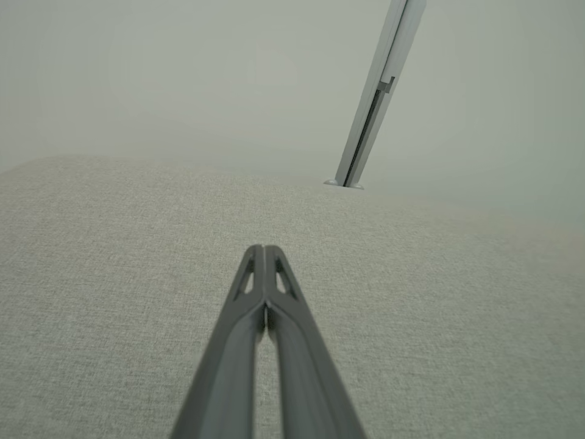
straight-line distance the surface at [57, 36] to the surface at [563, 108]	1.181 m
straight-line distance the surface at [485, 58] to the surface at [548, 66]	0.160 m
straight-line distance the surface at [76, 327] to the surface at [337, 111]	0.690 m
